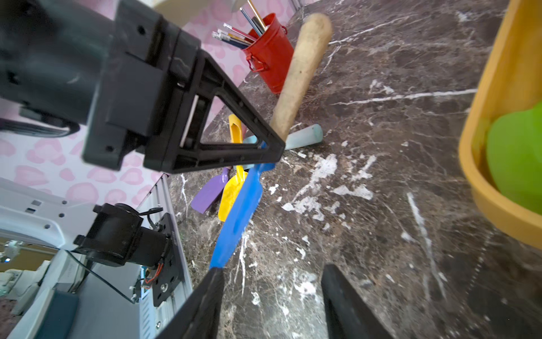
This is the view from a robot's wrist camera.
How far do I need to slide sideways to line up with the yellow shovel at (234, 185) (m)? Answer: 0.069 m to the left.
fingertips to the yellow shovel at (234, 185), forward component along the gripper's pointing direction only (m)? Answer: 0.254 m.
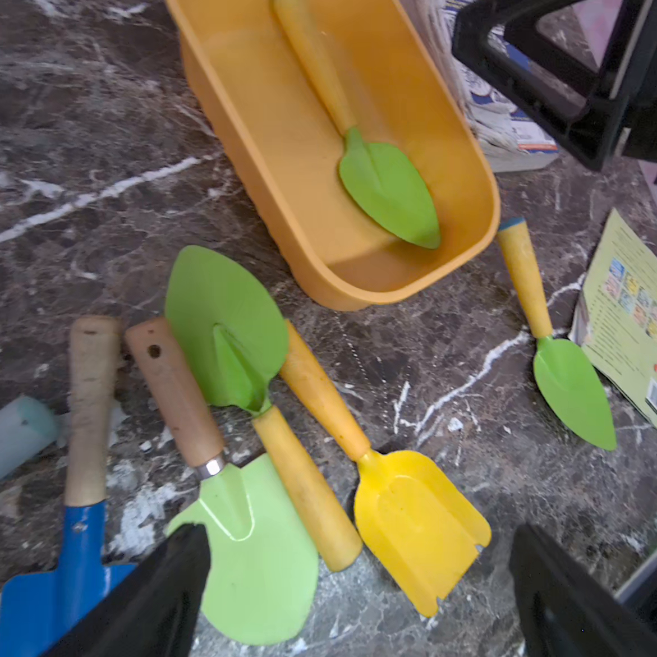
How far do I need to slide sideways to line up with the green trowel at (264, 559) (m)? Answer: 0.056 m to the left.
fingertips to the shovel at (567, 379), forward component along the gripper's pointing direction only (m)? Answer: 0.233 m.
